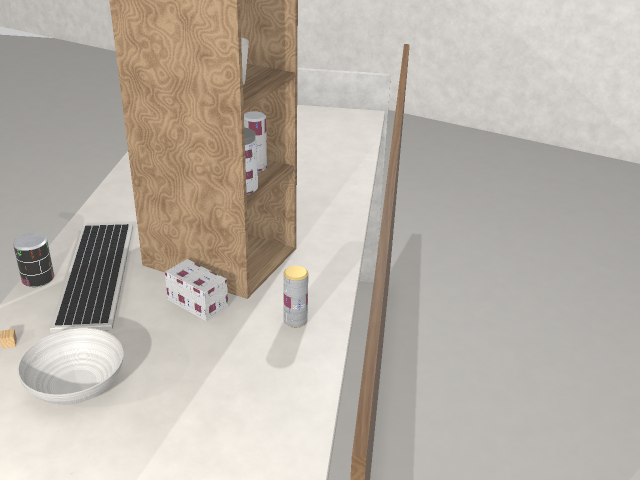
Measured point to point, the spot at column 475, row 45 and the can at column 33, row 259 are 10.6 ft apart.
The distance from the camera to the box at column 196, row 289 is 5.3 ft.
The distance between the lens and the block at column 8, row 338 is 5.1 ft.
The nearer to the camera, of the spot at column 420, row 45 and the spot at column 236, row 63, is the spot at column 236, row 63.
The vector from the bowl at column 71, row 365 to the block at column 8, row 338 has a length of 0.5 ft.
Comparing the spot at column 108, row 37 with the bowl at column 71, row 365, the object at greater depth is the spot at column 108, row 37.
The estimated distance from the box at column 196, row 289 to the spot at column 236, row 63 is 1.6 ft.
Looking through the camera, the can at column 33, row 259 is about 5.6 ft away.
